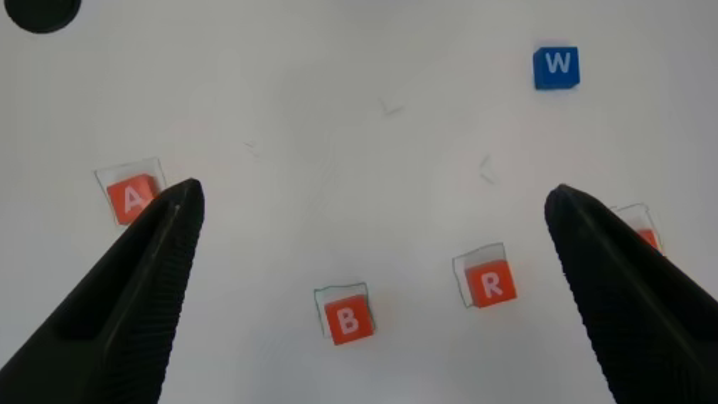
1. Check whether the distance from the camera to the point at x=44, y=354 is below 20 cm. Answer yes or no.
yes
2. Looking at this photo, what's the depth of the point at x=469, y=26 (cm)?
37.6
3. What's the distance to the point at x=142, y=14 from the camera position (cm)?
35.2
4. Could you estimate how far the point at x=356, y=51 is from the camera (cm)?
36.5
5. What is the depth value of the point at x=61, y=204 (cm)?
33.3
